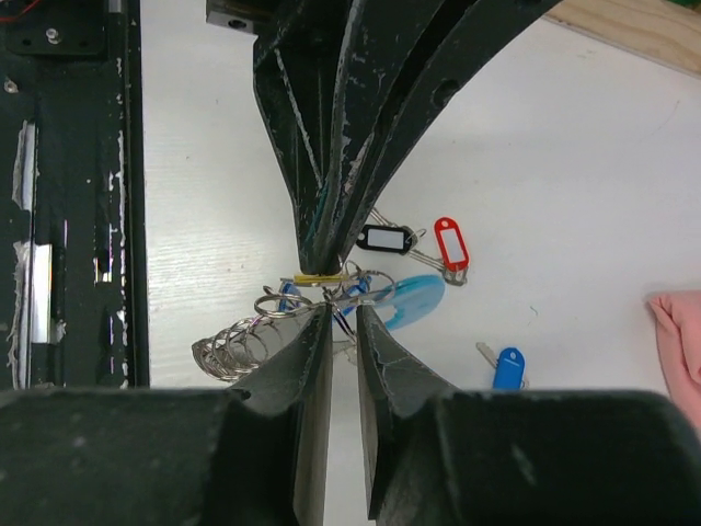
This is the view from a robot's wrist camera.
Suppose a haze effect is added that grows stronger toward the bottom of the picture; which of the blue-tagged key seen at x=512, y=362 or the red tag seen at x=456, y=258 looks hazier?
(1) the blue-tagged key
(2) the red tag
(1) the blue-tagged key
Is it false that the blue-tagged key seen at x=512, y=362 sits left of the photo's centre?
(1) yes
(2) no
(1) yes
